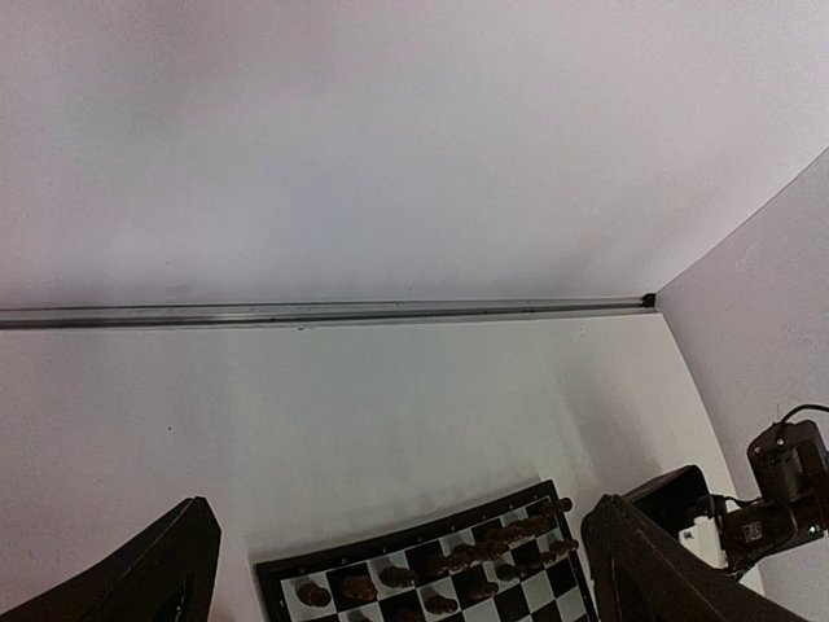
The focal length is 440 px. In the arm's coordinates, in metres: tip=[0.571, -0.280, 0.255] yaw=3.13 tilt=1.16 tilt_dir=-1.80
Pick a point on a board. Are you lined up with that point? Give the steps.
Board: at (553, 595)
Where the gripper would land if lowered straight down: (251, 566)
Gap right in the picture ≈ 0.257 m
Gap up in the picture ≈ -0.023 m
Picture right, in the arm's axes = (cos(yaw), sin(yaw)) = (cos(3.13), sin(3.13)) = (-1.000, 0.012)
Picture up, in the arm's axes = (-sin(yaw), cos(yaw)) = (-0.012, -1.000)
Move = gap right * picture right + gap up * picture up = 0.257 * (-1.000, 0.012) + (-0.023) * (-0.012, -1.000) = (-0.257, 0.026) m
New position = tip + move = (0.571, -0.280) + (-0.257, 0.026) = (0.314, -0.254) m
Length of the move = sqrt((-0.257)^2 + 0.026^2) = 0.258 m
Lined up (within 0.02 m)? 0.258 >= 0.02, so no
